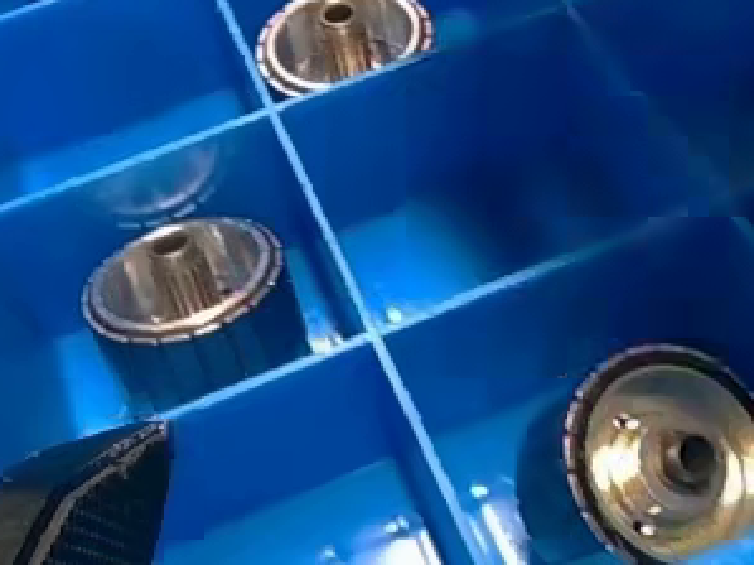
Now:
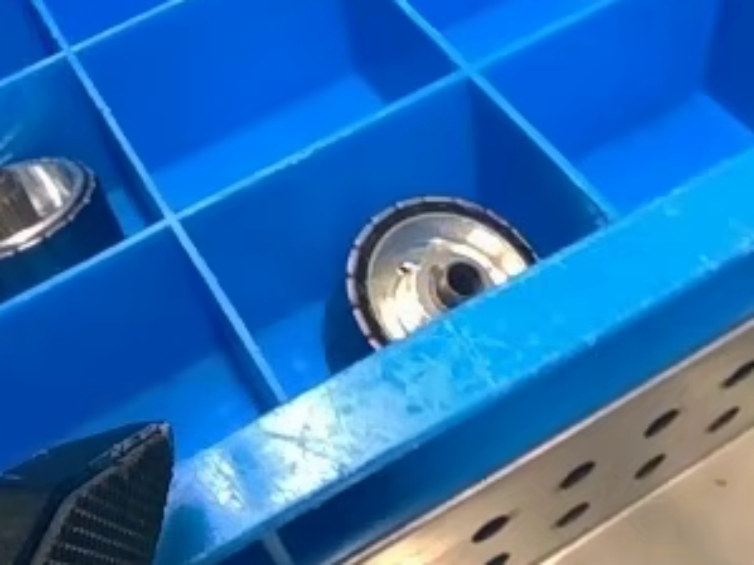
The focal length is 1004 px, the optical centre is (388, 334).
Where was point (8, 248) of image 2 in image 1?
[184, 330]
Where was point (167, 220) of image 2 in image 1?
[368, 334]
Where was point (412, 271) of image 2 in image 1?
[632, 427]
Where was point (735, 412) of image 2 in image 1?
out of view
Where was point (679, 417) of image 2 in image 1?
out of view
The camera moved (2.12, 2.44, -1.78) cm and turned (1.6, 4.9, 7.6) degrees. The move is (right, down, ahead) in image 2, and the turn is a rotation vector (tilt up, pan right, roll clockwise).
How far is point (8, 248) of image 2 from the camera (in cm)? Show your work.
Same point in image 1: (184, 330)
Lens distortion: small
Corrected for the turn = (184, 330) rotated by (-1.6, -4.9, -7.6) degrees = (96, 392)
Shift in y = 392 - 248 = 144 px
Pixels from centre = 392 - 334 = 58 px
Depth = (focal length × move down - pixels from centre × move ahead) / shift = (1004 × 2.44 - 58 × (-1.78)) / 144 = (2449.76 - (-103.24)) / 144 = 2553 / 144 = 17.7 cm
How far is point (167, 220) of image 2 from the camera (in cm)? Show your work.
Same point in image 1: (368, 334)
Lens distortion: small
Corrected for the turn = (368, 334) rotated by (-1.6, -4.9, -7.6) degrees = (284, 370)
Shift in y = 370 - 220 = 150 px
Pixels from centre = 370 - 334 = 36 px
Depth = (focal length × move down - pixels from centre × move ahead) / shift = (1004 × 2.44 - 36 × (-1.78)) / 150 = (2449.76 - (-64.08)) / 150 = 2513.84 / 150 = 16.8 cm
